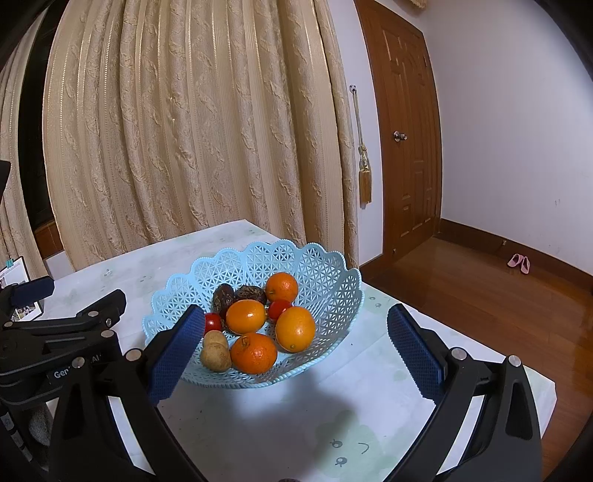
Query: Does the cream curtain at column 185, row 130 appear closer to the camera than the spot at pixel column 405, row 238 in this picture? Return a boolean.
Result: True
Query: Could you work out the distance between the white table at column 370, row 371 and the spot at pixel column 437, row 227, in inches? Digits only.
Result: 91.3
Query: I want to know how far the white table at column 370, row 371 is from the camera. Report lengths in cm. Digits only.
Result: 16.4
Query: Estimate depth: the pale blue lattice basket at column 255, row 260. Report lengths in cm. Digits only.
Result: 30.2
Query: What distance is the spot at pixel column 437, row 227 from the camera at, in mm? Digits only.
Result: 1996
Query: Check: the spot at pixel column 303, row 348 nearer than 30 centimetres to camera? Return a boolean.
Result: True
